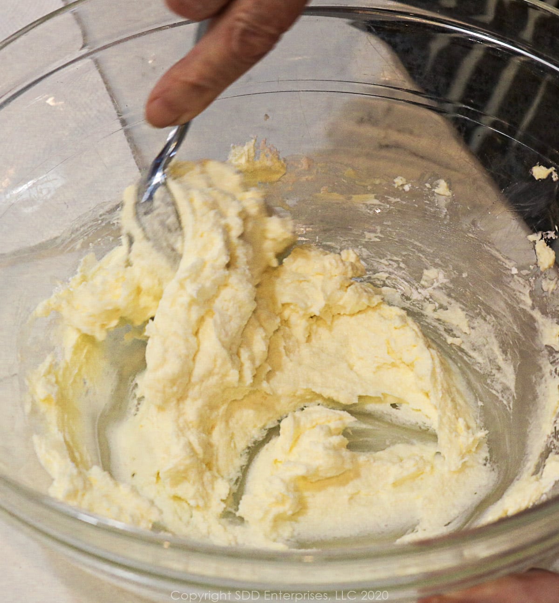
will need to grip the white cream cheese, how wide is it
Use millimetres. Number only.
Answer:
169
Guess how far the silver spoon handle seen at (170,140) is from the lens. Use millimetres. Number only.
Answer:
302
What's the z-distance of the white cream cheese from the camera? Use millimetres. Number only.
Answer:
320
